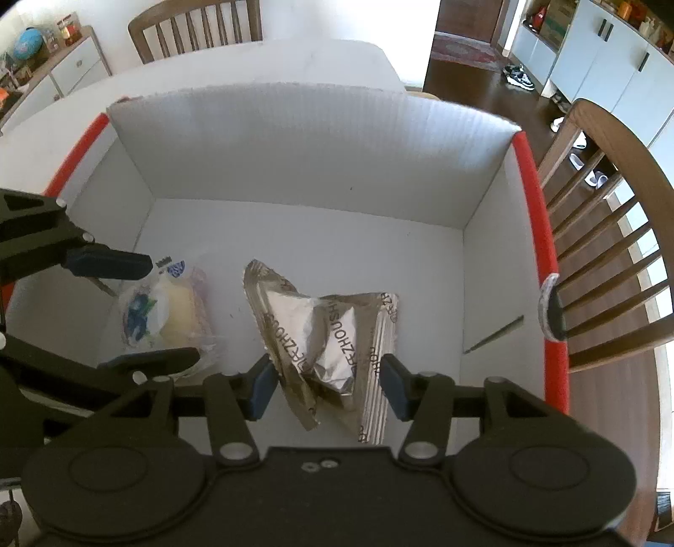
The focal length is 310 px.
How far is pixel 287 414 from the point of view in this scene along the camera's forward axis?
0.174 metres

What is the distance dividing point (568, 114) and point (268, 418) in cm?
64.9

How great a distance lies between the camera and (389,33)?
2.657 feet

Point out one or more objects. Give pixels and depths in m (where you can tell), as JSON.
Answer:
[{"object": "bread packet", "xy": [168, 311], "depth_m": 0.156}, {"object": "foil snack packets", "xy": [332, 336], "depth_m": 0.129}, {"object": "white cabinets", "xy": [610, 63]}]

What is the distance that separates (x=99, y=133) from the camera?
15.2 cm

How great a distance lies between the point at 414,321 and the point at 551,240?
0.103 meters

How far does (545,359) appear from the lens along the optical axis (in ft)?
0.314

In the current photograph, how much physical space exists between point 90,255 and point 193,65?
39.9 centimetres

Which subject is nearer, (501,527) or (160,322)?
(501,527)

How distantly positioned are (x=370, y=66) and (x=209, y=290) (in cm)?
34.6

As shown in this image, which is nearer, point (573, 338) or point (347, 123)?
point (347, 123)

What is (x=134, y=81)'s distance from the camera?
35.5 cm

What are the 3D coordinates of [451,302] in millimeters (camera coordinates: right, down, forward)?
(82, 9, 201)

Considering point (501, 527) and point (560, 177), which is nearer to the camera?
point (501, 527)

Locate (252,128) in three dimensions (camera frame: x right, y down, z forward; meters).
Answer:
(-0.047, -0.099, 0.172)

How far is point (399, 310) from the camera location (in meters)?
0.195

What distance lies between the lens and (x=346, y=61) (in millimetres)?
339

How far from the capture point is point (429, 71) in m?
1.568
